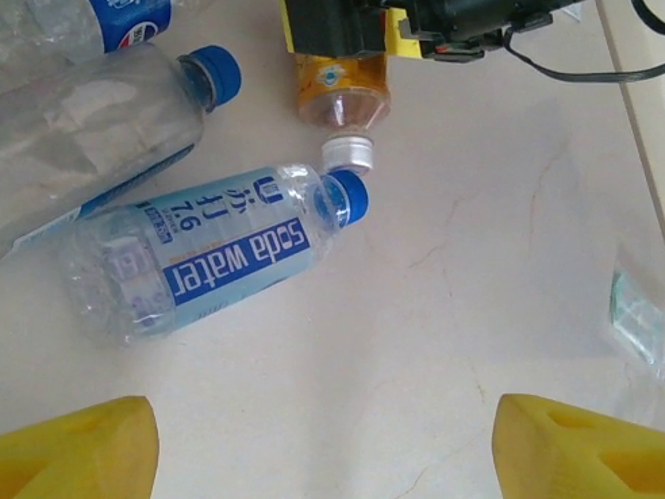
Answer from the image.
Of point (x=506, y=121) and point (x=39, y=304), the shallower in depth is point (x=39, y=304).
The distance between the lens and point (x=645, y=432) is 8 centimetres.
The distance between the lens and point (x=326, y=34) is 27 centimetres.
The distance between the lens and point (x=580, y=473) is 7 centimetres.
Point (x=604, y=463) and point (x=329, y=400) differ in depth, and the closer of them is point (x=604, y=463).
